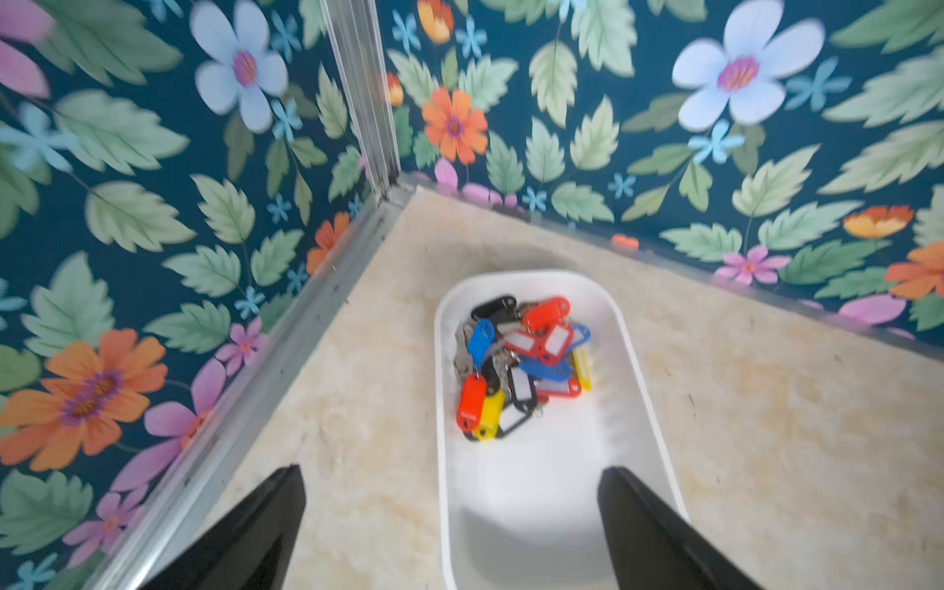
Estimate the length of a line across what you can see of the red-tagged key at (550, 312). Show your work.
Real span ≈ 4.9 cm
Opposite edges: (523, 325), (568, 304)
Span in pixels = √((568 - 523)² + (325 - 304)²) = 50 px
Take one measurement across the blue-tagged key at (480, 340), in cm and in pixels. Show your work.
Real span ≈ 3.8 cm
Opposite edges: (472, 359), (490, 321)
Span in pixels = √((490 - 472)² + (359 - 321)²) = 42 px
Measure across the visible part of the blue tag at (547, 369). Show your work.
Real span ≈ 5.1 cm
Opposite edges: (519, 367), (572, 372)
Span in pixels = √((572 - 519)² + (372 - 367)²) = 53 px
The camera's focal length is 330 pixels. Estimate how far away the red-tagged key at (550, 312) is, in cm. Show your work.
Distance from the camera = focal length · real span / span in pixels = 330 · 4.9 / 50 = 32.3 cm
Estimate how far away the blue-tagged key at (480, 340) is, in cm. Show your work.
Distance from the camera = focal length · real span / span in pixels = 330 · 3.8 / 42 = 29.9 cm
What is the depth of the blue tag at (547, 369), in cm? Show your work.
Distance from the camera = focal length · real span / span in pixels = 330 · 5.1 / 53 = 31.8 cm
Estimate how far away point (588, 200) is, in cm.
39.3
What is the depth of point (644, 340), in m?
0.352
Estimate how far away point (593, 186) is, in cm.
37.8
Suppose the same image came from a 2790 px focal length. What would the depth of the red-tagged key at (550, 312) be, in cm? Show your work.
Distance from the camera = focal length · real span / span in pixels = 2790 · 4.9 / 50 = 273.4 cm
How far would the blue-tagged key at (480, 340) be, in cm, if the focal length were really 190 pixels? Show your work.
Distance from the camera = focal length · real span / span in pixels = 190 · 3.8 / 42 = 17.2 cm
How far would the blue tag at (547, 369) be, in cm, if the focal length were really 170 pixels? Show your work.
Distance from the camera = focal length · real span / span in pixels = 170 · 5.1 / 53 = 16.4 cm
